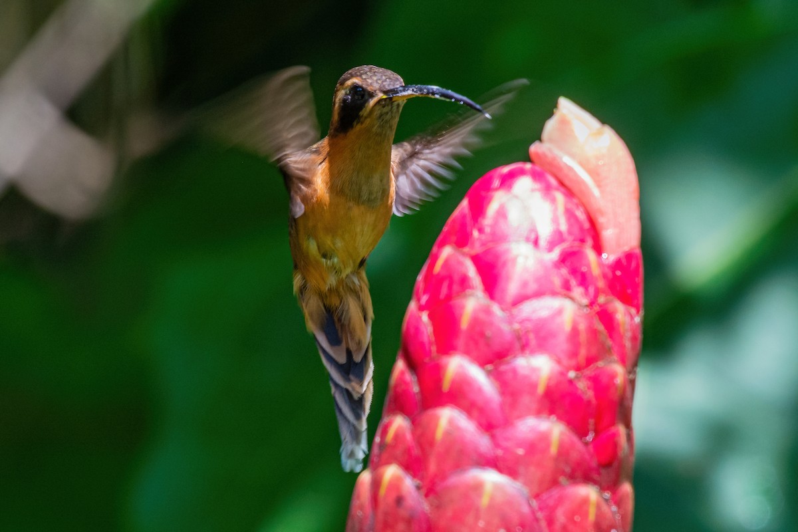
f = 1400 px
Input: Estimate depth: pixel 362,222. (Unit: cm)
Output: 27cm
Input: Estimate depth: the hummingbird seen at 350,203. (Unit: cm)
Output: 27cm
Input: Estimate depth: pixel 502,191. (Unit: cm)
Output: 22cm
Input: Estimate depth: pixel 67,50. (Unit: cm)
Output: 39cm
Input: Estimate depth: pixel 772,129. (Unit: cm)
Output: 35cm
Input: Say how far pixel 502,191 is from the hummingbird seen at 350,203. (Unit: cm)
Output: 6cm
